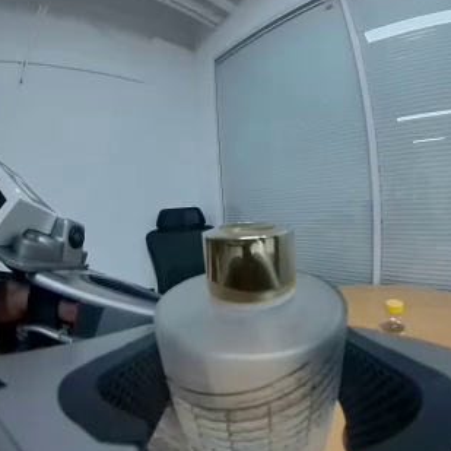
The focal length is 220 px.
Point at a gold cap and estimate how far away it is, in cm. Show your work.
Pixel: (247, 259)
Edges: (206, 265), (292, 260)
Size in the image = √((292 - 206)² + (265 - 260)²) = 86 px
Physical size ≈ 2.7 cm
Depth = focal length · physical size / size in the image = 220 · 2.7 / 86 = 6.9 cm
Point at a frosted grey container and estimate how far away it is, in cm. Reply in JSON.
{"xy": [251, 334], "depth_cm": 5.6}
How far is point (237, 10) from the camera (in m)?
1.380
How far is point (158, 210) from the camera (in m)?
1.569
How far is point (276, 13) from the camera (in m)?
1.139
